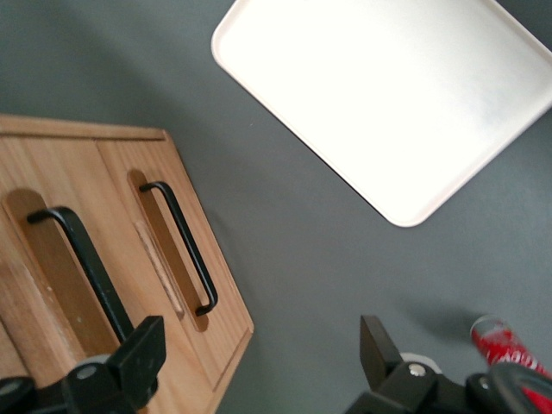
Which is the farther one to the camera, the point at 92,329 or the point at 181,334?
the point at 181,334

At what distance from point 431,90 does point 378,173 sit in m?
0.124

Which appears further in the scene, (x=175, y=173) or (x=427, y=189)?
(x=175, y=173)

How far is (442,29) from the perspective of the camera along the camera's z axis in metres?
0.409

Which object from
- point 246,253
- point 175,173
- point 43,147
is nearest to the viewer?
point 43,147

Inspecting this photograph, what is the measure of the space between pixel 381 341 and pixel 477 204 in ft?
1.325

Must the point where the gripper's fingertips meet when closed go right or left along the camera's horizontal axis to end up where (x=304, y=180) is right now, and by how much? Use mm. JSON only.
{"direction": "right", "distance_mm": 44}

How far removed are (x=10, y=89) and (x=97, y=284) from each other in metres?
0.507

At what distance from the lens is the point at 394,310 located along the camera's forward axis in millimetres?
494

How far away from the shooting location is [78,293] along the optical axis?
25.6 centimetres

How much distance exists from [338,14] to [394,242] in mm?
318

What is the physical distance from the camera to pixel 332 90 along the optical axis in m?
0.449

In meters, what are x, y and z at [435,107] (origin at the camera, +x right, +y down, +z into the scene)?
(0.201, -0.130, 0.428)

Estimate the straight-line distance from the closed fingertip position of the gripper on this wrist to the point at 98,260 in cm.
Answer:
15.9

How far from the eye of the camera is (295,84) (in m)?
0.456

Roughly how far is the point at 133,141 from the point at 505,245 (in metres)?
0.511

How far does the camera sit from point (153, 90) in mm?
500

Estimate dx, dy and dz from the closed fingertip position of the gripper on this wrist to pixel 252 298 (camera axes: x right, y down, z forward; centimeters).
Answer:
(-3.5, 9.5, 38.2)

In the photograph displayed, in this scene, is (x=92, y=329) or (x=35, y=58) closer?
(x=92, y=329)

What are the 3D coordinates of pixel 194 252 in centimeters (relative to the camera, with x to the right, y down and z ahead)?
(-10.1, 5.3, 39.1)

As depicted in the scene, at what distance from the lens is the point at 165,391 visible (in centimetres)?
31.1

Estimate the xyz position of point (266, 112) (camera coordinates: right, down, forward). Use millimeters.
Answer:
(-19, -135, 474)

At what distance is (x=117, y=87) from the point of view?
0.511 meters

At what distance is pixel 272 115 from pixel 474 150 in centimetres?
27.3

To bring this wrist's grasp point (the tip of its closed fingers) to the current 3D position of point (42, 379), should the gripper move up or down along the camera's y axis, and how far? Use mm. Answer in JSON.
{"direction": "down", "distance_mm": 60}

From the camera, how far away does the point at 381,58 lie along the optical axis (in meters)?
0.429

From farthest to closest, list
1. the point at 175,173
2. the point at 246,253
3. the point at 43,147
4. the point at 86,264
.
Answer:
the point at 246,253
the point at 175,173
the point at 43,147
the point at 86,264
